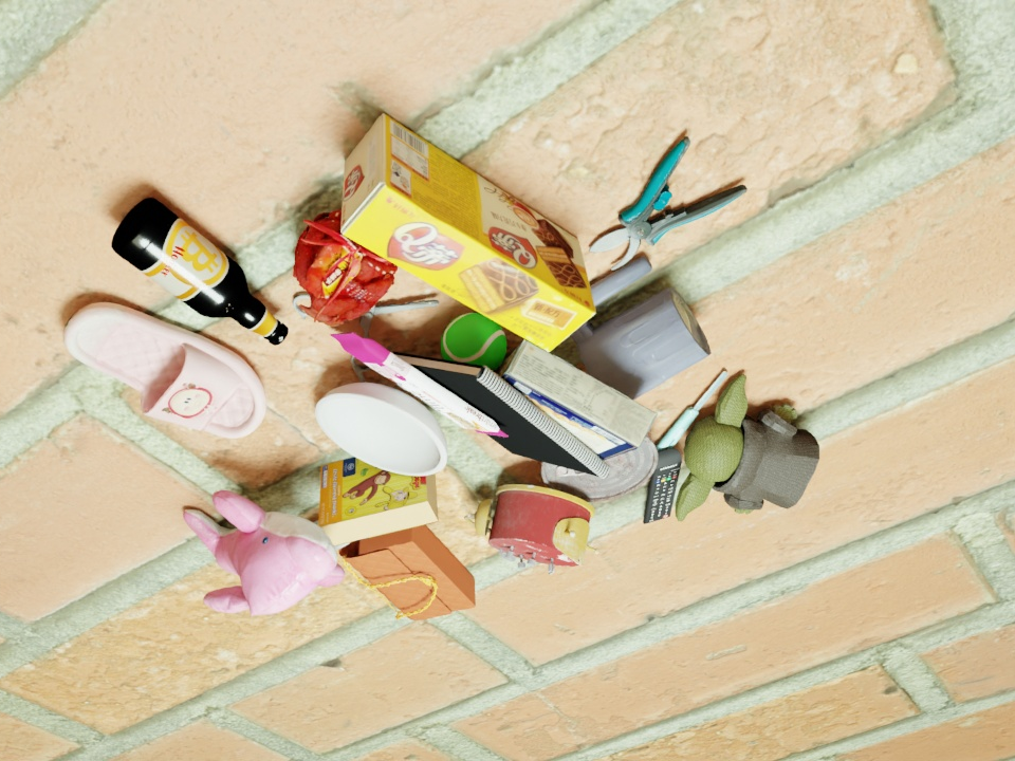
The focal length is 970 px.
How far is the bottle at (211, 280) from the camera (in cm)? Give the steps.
Edges: (125, 215), (284, 339)
Real size ≈ 18.6 cm
Apparent size = √((284 - 125)² + (339 - 215)²) = 202 px
Depth = focal length × real size / apparent size = 970 × 18.6 / 202 = 89.3 cm
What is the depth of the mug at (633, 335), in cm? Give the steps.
Edges: (601, 277), (662, 382)
Real size ≈ 12.0 cm
Apparent size = √((662 - 601)² + (382 - 277)²) = 121 px
Depth = focal length × real size / apparent size = 970 × 12.0 / 121 = 96.2 cm
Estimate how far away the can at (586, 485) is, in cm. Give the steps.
Edges: (543, 482), (657, 455)
Real size ≈ 13.2 cm
Apparent size = √((657 - 543)² + (482 - 455)²) = 117 px
Depth = focal length × real size / apparent size = 970 × 13.2 / 117 = 109.4 cm
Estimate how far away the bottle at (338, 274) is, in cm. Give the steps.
Edges: (305, 221), (382, 297)
Real size ≈ 9.6 cm
Apparent size = √((382 - 305)² + (297 - 221)²) = 108 px
Depth = focal length × real size / apparent size = 970 × 9.6 / 108 = 86.2 cm
